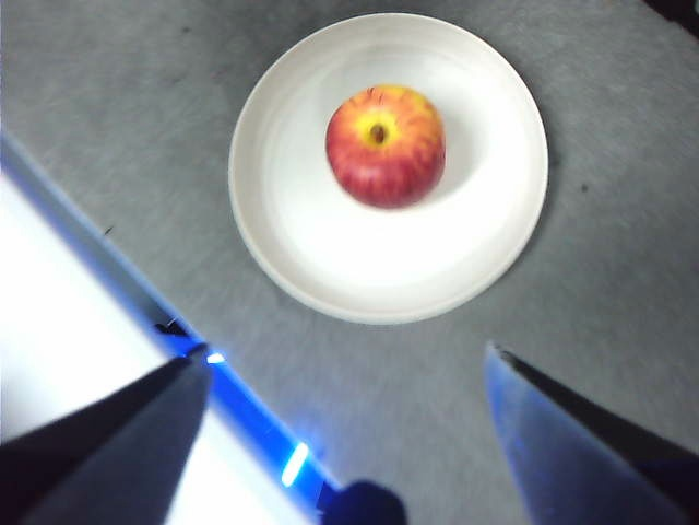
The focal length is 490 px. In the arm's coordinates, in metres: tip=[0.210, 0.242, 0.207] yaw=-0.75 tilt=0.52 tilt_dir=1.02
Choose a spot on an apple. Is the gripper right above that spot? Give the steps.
Apple: pixel (383, 147)
Going straight down, the gripper lands at: (388, 340)
Gap right in the picture: about 0.000 m
Gap up in the picture: about 0.106 m
Picture right, in the arm's axes = (cos(yaw), sin(yaw)) = (cos(-0.75), sin(-0.75)) = (0.732, -0.682)
Picture up, in the arm's axes = (-sin(yaw), cos(yaw)) = (0.682, 0.732)
Move = gap right * picture right + gap up * picture up = 0.000 * (0.732, -0.682) + 0.106 * (0.682, 0.732) = (0.072, 0.078) m
Goal = tip + move = (0.210, 0.242) + (0.072, 0.078) = (0.282, 0.320) m
Distance to move = sqrt(0.072^2 + 0.078^2) = 0.106 m
Lined up (within 0.02 m)? 0.106 >= 0.02, so no
